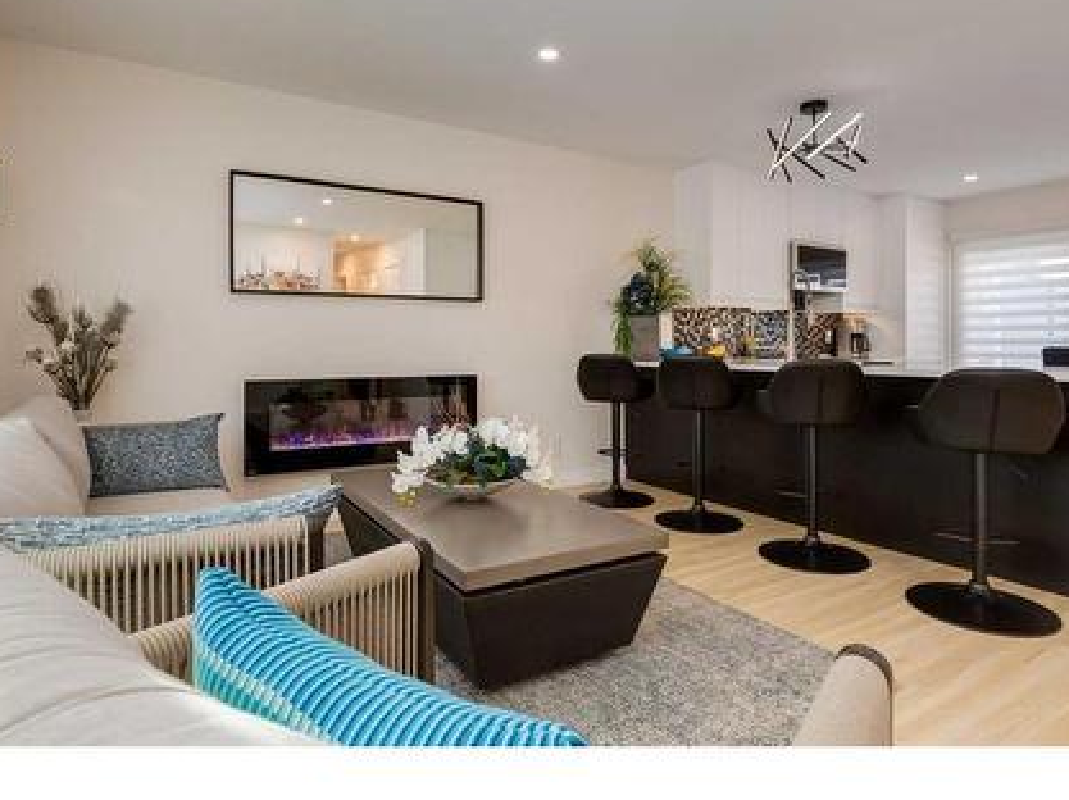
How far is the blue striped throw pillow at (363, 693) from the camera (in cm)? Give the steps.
Opposite edges: (204, 569), (586, 745)
Physical size ≈ 38.2 cm
Size in pixels = √((586 - 204)² + (745 - 569)²) = 421 px
Focal length ≈ 630 px
Depth = focal length × physical size / size in pixels = 630 × 38.2 / 421 = 57.2 cm
